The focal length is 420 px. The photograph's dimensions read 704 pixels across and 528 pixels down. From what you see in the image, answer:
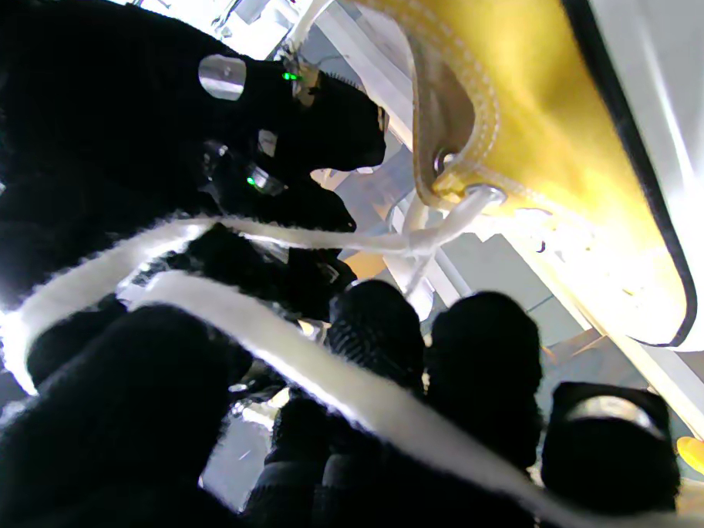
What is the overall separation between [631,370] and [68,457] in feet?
1.750

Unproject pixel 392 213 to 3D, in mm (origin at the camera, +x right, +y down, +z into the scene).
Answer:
(73, -85, 733)

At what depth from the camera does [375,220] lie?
0.753m

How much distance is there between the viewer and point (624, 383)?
443 mm

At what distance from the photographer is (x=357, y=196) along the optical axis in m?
0.804

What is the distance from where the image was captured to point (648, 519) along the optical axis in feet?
0.192

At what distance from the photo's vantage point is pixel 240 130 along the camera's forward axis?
13.9 centimetres

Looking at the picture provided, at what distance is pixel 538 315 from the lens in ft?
1.744

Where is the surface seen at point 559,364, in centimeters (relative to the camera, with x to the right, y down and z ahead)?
(25.6, 12.5, 49.4)

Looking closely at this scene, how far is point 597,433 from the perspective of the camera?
0.063 metres

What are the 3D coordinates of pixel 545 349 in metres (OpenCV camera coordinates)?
(0.246, 0.109, 0.511)

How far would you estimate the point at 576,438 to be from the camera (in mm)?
64

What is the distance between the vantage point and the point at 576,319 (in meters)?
0.503

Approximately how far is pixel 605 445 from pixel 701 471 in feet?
1.515
